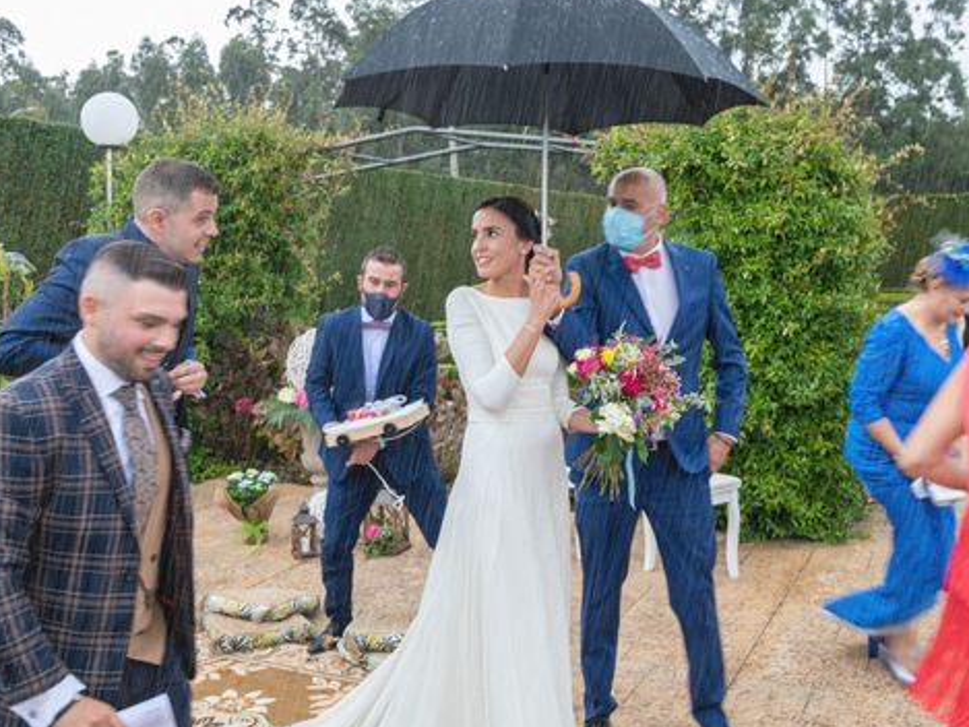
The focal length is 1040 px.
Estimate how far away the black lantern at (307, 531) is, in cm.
646.1
